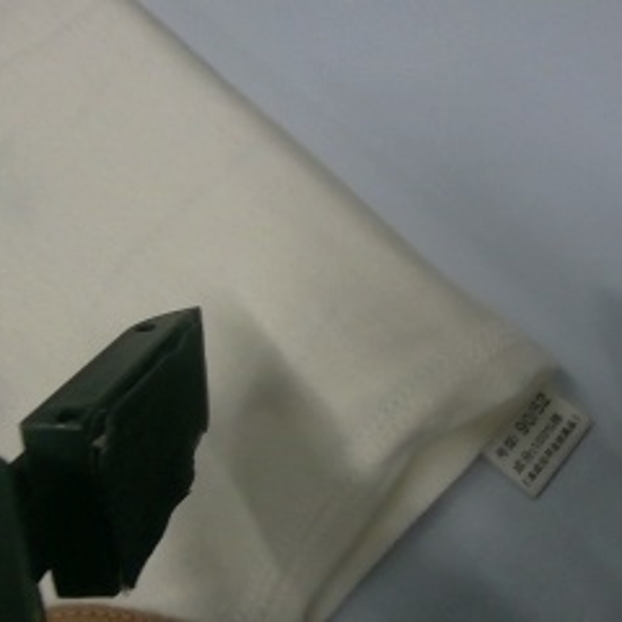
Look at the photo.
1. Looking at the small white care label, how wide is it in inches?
0.5
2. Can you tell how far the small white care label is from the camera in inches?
4.3
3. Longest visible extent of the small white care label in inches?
0.8
